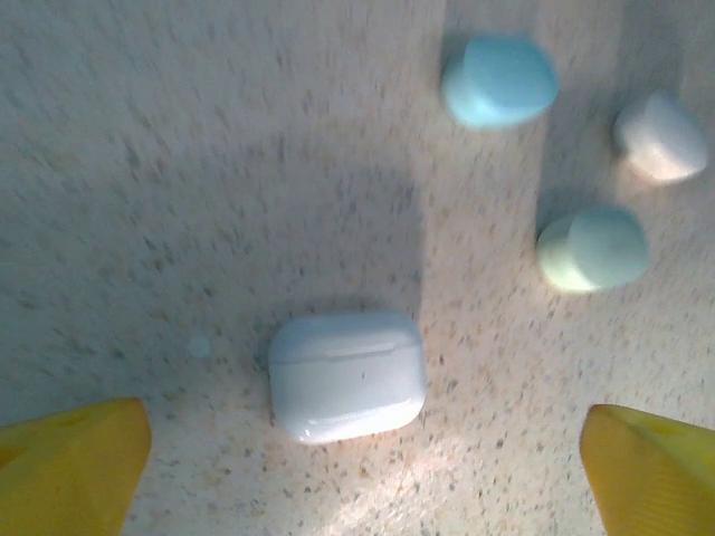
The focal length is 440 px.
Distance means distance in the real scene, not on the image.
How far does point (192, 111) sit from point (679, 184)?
1.007 ft

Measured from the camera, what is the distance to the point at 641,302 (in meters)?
0.253

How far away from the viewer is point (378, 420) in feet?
0.506

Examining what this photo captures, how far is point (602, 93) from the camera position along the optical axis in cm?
27.3

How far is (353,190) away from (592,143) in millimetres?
166

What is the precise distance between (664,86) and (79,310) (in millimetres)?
375

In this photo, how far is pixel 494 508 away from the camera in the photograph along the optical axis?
19.0cm

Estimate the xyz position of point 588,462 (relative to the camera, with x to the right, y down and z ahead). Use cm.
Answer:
(4.8, 4.1, 9.0)

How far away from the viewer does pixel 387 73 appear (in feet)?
0.677

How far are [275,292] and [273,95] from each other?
0.269 ft

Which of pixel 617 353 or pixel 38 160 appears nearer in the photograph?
pixel 38 160

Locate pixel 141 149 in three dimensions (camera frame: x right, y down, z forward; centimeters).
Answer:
(-7.8, -4.3, 15.6)

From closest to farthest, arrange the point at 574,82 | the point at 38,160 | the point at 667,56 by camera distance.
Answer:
the point at 38,160 < the point at 574,82 < the point at 667,56

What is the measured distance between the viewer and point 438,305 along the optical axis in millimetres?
195

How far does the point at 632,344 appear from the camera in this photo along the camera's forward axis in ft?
0.800

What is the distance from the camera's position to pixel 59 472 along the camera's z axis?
0.069 meters

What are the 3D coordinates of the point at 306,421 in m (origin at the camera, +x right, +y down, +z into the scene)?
(-0.017, 0.052, 0.145)

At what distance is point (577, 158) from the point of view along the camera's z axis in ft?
0.826

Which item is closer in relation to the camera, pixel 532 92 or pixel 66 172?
pixel 66 172

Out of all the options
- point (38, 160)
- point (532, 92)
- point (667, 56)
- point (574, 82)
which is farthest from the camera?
point (667, 56)

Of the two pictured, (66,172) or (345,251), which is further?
(345,251)

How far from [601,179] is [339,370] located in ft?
0.674

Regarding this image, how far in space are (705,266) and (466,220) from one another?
196 millimetres
